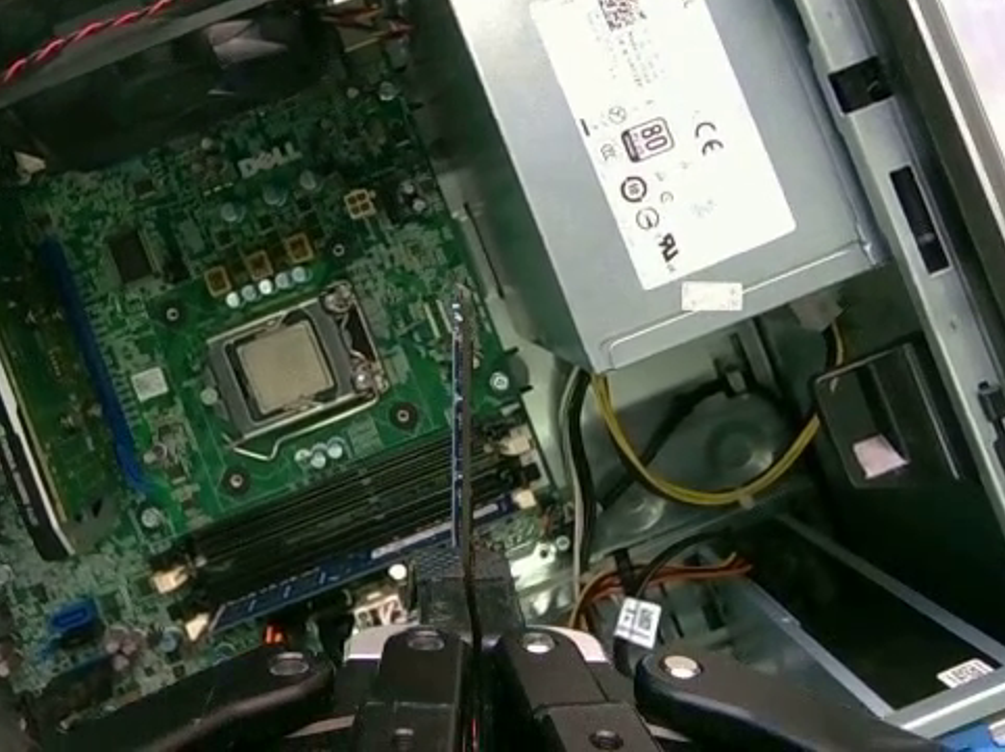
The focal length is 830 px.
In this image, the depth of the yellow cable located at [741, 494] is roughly thirty-one centimetres.
